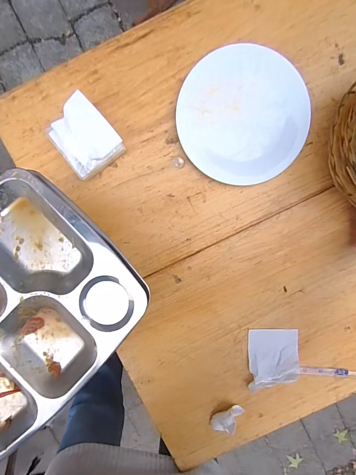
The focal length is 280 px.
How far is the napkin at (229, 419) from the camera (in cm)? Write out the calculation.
Edge pixels: (235, 405), (222, 432)
Real size ≈ 5.7 cm
Apparent size = √((235 − 222)² + (432 − 405)²) = 30 px
Distance from the camera = focal length × real size / apparent size = 280 × 5.7 / 30 = 53.2 cm
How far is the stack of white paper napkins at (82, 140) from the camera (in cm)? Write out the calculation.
Edge pixels: (65, 102), (112, 161)
Real size ≈ 12.1 cm
Apparent size = √((112 − 65)² + (161 − 102)²) = 75 px
Distance from the camera = focal length × real size / apparent size = 280 × 12.1 / 75 = 45.2 cm
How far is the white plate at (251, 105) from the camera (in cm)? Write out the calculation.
Edge pixels: (243, 42), (243, 186)
Real size ≈ 24.3 cm
Apparent size = 186 − 42 = 144 px
Distance from the camera = focal length × real size / apparent size = 280 × 24.3 / 144 = 47.2 cm
